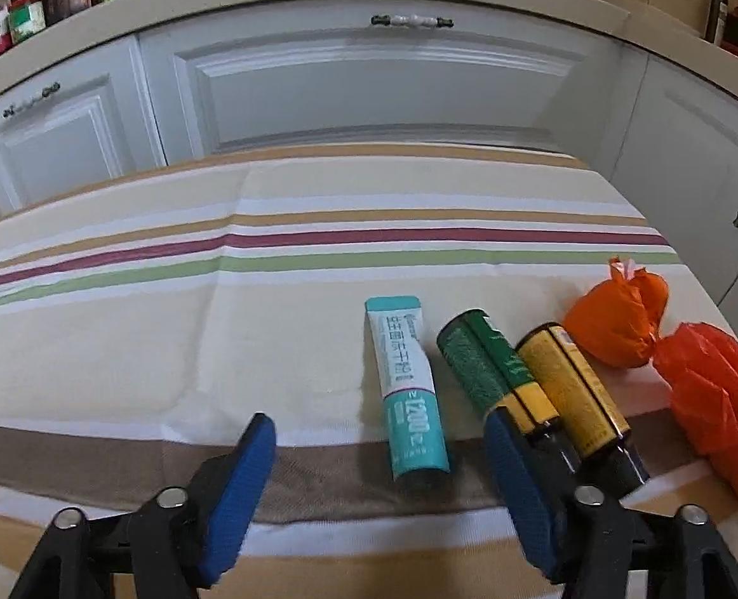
depth reading for the surface at (581,164): 29.7 cm
depth reading for the surface at (113,379): 14.0 cm
depth reading for the surface at (344,587): 9.2 cm
depth reading for the surface at (84,209): 24.2 cm
depth reading for the surface at (162,455): 11.9 cm
depth reading for the surface at (344,96): 53.4 cm
the surface at (547,63) camera depth: 52.2 cm
